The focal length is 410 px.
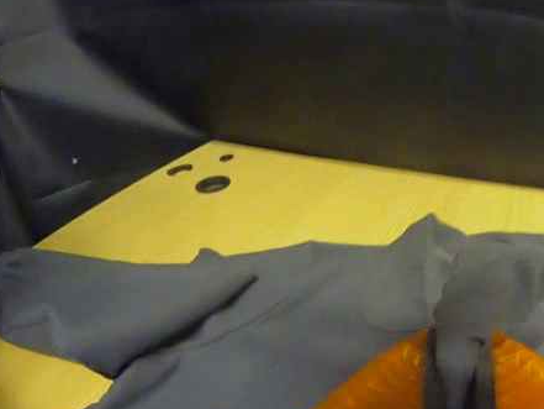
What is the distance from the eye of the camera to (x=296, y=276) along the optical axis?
37.5cm

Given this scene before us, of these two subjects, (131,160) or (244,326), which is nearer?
(244,326)

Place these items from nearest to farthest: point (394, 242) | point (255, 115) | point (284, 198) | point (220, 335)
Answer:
point (220, 335)
point (394, 242)
point (284, 198)
point (255, 115)

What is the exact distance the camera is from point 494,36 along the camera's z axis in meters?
0.306

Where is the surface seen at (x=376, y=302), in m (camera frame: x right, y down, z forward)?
(0.084, 0.095, 0.322)

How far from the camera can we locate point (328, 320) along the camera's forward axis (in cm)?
31.5

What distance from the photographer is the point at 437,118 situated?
1.370 feet

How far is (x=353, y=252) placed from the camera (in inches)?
15.19

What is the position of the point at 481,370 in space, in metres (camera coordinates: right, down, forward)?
(0.058, 0.061, 0.101)

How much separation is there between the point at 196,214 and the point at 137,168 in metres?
0.248

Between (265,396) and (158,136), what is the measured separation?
573 millimetres

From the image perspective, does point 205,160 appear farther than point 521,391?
Yes

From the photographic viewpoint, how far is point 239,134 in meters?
0.636

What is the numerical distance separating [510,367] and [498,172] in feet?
1.328

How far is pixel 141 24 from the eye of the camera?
0.553m

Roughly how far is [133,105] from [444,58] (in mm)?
549

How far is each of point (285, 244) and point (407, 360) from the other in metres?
0.322

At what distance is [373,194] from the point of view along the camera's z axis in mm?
485

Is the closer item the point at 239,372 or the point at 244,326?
the point at 239,372

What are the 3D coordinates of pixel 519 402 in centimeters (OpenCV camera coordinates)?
(5.8, 6.4, 7.9)

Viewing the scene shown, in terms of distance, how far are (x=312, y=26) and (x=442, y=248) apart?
0.305 m

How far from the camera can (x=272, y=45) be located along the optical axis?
45.6 cm

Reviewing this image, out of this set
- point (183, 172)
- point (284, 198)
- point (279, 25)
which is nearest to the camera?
point (279, 25)
